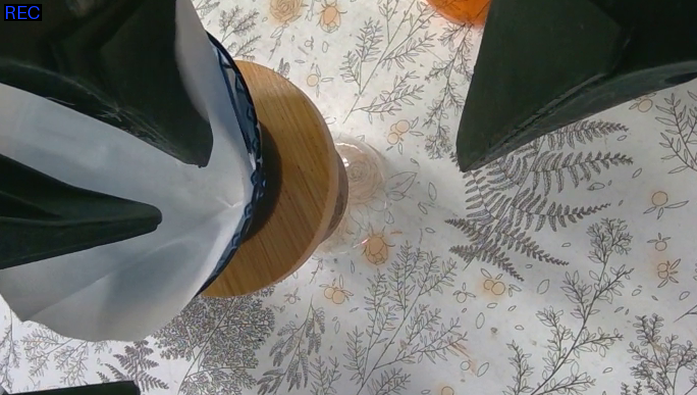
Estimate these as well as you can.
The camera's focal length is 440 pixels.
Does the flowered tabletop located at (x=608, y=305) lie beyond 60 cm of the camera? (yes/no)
no

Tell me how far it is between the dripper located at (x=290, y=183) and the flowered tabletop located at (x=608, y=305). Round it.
about 22 cm

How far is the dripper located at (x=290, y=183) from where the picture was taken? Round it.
about 17 cm

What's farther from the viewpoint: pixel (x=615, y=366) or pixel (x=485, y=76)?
pixel (x=615, y=366)

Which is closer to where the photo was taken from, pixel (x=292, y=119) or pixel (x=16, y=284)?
pixel (x=16, y=284)

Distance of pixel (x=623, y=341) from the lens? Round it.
about 27 cm

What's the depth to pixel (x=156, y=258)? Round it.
about 15 cm

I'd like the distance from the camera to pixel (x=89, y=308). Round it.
about 14 cm

